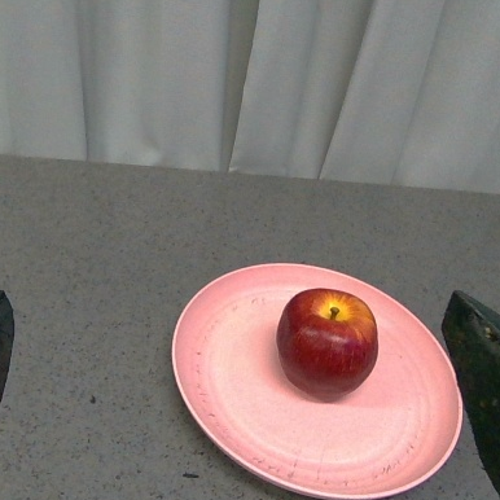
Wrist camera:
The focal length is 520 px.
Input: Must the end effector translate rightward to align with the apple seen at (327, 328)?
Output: yes
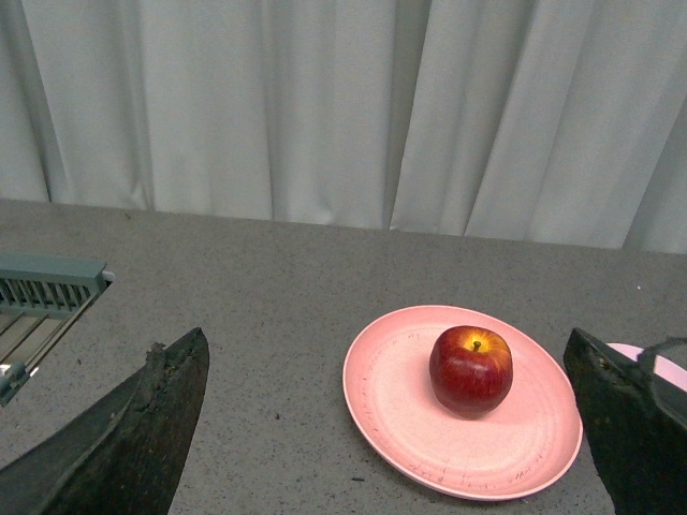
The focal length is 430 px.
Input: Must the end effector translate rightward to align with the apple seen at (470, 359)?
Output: yes
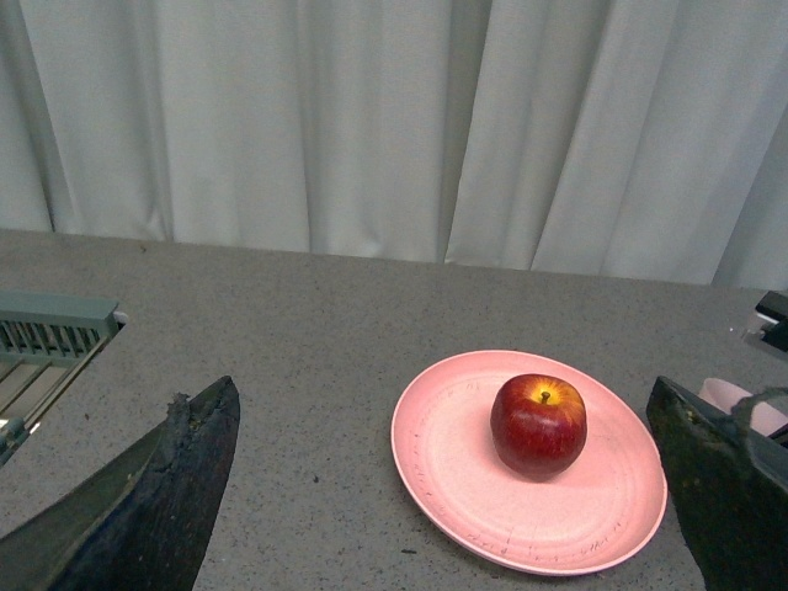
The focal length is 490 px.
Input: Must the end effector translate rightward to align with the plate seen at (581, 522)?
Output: yes
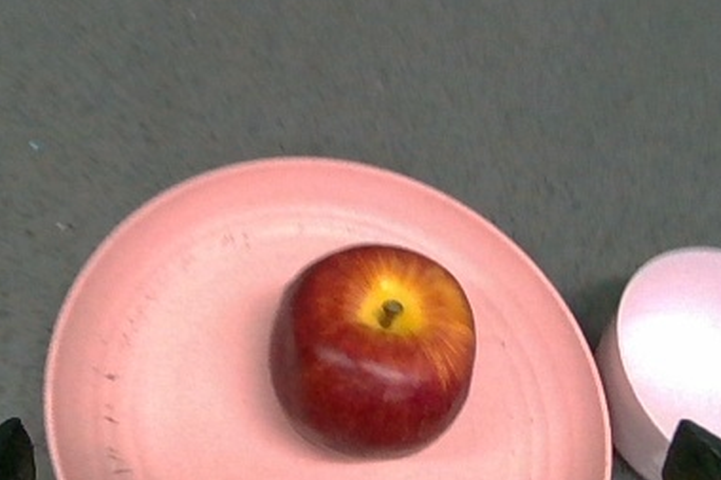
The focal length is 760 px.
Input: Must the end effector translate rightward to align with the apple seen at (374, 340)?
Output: yes
